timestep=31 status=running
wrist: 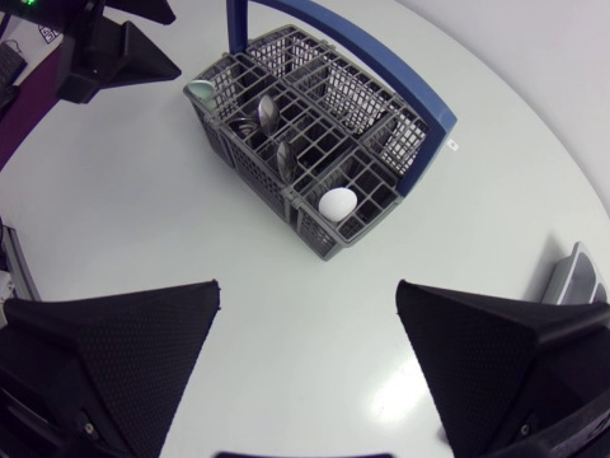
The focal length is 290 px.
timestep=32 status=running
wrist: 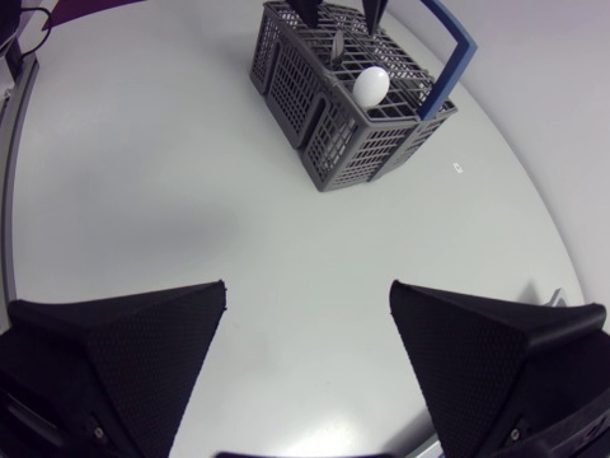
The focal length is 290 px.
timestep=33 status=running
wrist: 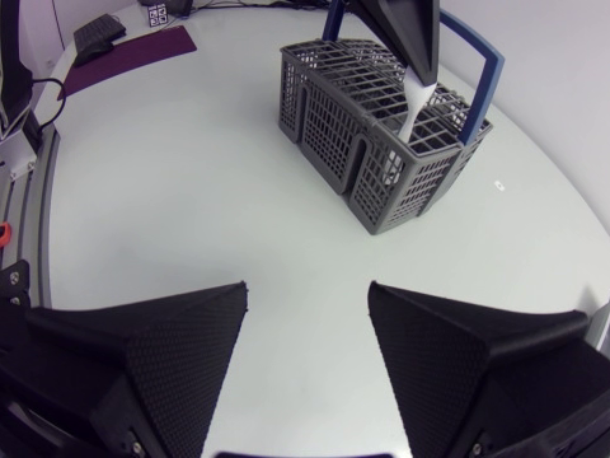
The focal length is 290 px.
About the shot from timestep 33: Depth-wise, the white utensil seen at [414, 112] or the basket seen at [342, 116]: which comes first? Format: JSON {"value": "white utensil"}
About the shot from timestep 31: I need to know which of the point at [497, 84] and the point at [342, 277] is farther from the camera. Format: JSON {"value": "point at [497, 84]"}
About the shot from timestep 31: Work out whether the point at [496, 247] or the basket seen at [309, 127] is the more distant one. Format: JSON {"value": "point at [496, 247]"}
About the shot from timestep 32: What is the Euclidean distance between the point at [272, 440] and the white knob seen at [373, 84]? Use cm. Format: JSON {"value_cm": 30.8}
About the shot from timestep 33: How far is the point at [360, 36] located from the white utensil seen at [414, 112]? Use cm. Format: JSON {"value_cm": 64.1}
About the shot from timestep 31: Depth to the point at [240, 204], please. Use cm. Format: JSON {"value_cm": 34.0}
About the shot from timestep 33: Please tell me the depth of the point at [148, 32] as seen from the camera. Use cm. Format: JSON {"value_cm": 60.1}
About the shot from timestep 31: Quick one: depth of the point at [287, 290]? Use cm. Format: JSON {"value_cm": 31.9}
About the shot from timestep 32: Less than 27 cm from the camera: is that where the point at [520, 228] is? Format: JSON {"value": false}
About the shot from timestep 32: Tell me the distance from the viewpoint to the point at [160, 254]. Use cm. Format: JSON {"value_cm": 24.1}
